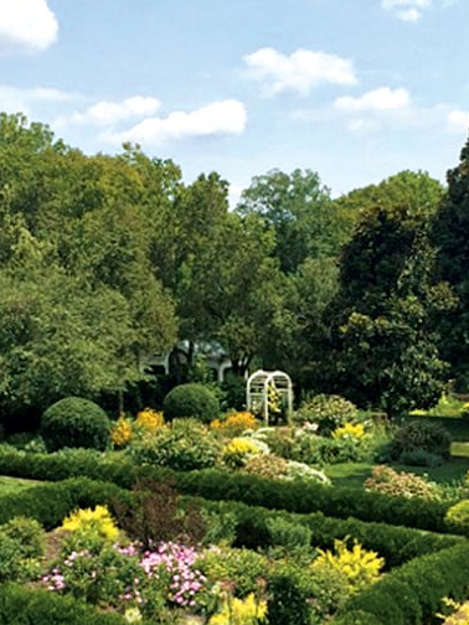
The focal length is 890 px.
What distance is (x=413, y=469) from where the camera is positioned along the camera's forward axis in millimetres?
19920

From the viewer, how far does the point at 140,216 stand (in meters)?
36.4

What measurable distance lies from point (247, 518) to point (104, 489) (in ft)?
9.02

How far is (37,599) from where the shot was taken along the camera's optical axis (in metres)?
8.30

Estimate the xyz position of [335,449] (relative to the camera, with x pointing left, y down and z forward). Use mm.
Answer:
(-2476, 3366, 21416)

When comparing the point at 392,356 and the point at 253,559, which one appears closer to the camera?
the point at 253,559

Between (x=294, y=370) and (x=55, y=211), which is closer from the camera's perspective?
(x=294, y=370)

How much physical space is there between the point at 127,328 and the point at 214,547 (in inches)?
602

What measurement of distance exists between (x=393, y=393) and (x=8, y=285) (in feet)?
37.4

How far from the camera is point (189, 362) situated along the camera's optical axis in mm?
36607

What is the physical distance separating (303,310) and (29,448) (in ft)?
48.2

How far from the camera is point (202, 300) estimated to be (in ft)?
111

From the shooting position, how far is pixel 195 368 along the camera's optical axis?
34515 mm

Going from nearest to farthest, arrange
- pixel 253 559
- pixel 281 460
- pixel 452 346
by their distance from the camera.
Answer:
1. pixel 253 559
2. pixel 281 460
3. pixel 452 346

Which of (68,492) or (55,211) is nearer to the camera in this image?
(68,492)

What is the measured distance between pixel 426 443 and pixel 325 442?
2436 mm

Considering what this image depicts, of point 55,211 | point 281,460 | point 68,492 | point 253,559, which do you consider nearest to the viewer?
point 253,559

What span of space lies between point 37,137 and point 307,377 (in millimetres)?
36636

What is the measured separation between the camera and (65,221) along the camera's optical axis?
37.5 metres

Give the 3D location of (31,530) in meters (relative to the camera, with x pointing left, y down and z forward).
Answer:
(2.64, 2.84, 11.34)

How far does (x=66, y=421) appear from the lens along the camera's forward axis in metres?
21.2

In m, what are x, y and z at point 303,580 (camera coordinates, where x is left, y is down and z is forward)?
(-0.45, 1.77, 5.68)

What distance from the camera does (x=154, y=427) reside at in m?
23.0
